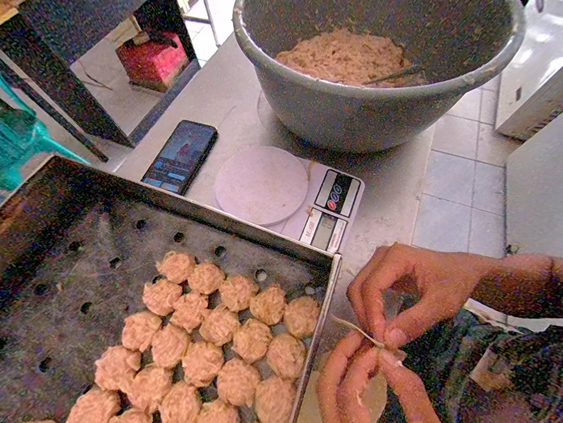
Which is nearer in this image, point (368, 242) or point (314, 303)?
point (314, 303)

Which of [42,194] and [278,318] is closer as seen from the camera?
[278,318]

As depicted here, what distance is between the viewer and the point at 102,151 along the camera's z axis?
146.6cm

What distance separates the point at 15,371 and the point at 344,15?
746 millimetres

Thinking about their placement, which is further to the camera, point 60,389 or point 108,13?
point 108,13

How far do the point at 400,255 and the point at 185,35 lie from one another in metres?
1.824

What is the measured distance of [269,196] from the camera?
360 mm

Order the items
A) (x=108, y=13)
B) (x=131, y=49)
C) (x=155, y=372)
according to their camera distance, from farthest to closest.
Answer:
(x=131, y=49) > (x=108, y=13) > (x=155, y=372)

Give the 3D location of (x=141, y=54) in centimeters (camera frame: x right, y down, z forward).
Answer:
(-87.4, -97.4, 156.5)

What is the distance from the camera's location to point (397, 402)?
18.5 cm

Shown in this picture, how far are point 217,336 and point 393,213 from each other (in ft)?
0.982

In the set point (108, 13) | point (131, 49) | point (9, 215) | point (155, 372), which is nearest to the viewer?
point (155, 372)

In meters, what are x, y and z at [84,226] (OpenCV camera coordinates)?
(-0.286, 0.022, 0.364)

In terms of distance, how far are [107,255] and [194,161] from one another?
0.193m

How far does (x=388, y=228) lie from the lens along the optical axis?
377 millimetres

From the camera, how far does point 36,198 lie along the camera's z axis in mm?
331

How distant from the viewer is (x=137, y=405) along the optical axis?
0.874 feet

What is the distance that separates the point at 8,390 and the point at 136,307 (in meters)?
0.153

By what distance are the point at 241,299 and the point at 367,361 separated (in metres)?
0.157

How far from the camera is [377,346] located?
0.213 m

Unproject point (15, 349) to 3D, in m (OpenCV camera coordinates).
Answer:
(-0.320, 0.165, 0.302)

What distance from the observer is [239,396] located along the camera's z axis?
0.854 ft

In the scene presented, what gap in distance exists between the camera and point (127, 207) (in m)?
0.380
